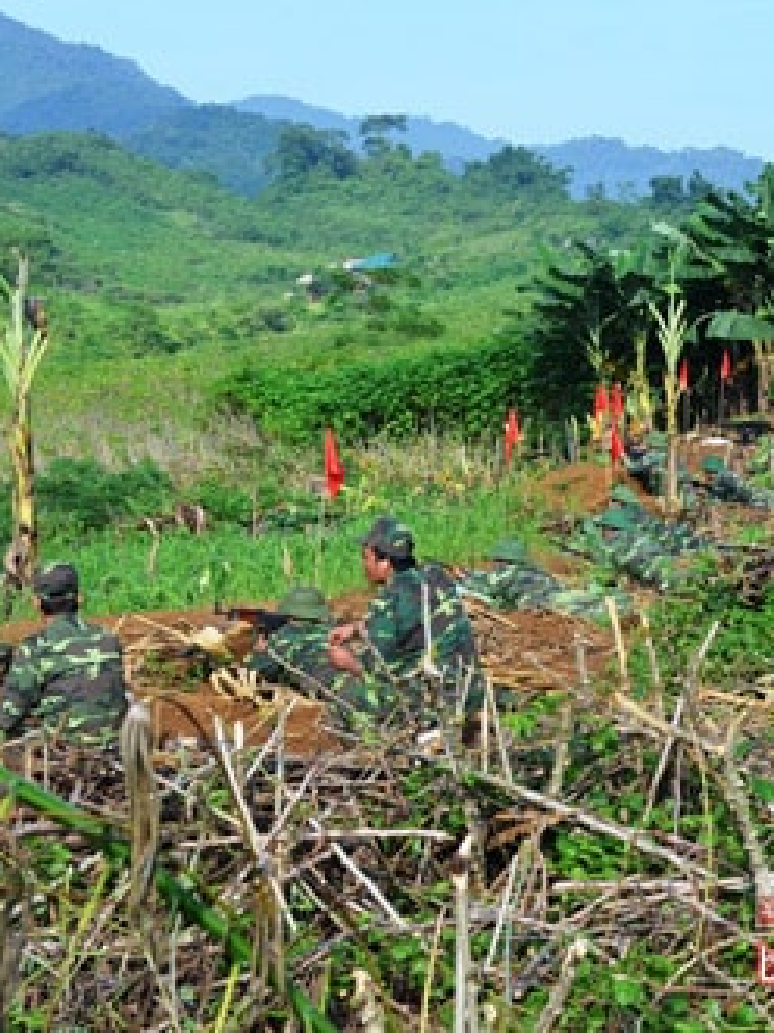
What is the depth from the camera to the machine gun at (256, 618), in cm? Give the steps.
Edges: (222, 611), (286, 624)
Real size parallel to the image plane ≈ 33.9 cm
Apparent size = sqrt((286 - 222)^2 + (624 - 611)^2) = 65 px
Focal length ≈ 1560 px
Depth = focal length * real size / apparent size = 1560 * 33.9 / 65 = 813.6 cm
